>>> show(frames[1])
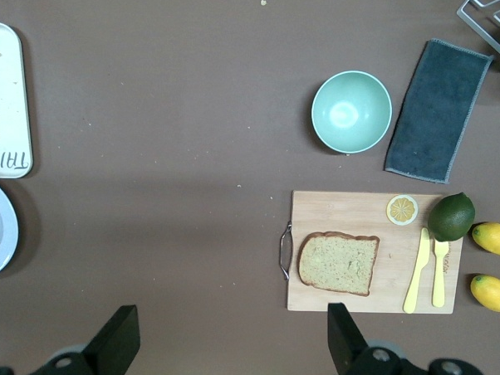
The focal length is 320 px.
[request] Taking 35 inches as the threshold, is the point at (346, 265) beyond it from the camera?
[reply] no
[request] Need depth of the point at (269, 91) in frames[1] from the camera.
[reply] About 22.5 inches.
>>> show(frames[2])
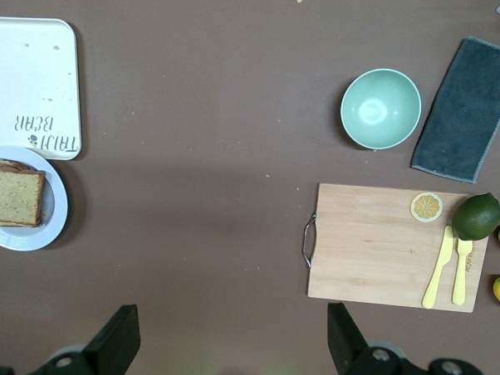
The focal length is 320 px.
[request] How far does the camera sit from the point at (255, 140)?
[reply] Estimated at 24.3 inches.
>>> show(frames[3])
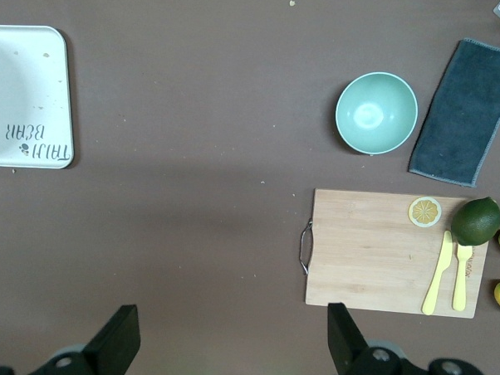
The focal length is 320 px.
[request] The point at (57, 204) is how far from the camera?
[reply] I'd say 26.2 inches.
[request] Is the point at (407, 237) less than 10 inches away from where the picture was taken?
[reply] no
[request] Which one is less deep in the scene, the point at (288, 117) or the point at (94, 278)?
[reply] The nearer one is the point at (288, 117).
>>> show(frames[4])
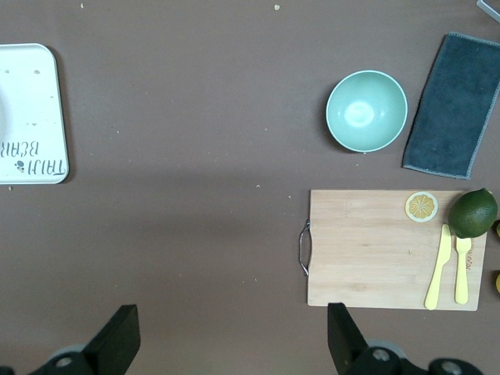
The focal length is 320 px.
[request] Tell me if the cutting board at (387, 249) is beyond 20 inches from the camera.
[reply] yes
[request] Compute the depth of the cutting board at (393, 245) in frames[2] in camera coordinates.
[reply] I'd say 24.2 inches.
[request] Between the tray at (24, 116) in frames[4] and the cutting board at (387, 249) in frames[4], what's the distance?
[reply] Estimated: 29.6 inches.
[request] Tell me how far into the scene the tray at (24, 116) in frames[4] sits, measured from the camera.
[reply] Close to 25.1 inches.
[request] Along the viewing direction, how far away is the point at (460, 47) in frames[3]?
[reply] The depth is 21.3 inches.
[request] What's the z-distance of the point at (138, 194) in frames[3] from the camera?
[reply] It's 25.4 inches away.
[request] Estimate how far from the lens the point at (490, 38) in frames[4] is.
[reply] Looks like 21.4 inches.
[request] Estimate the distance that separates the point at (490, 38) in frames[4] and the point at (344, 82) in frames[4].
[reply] 10.5 inches or so.
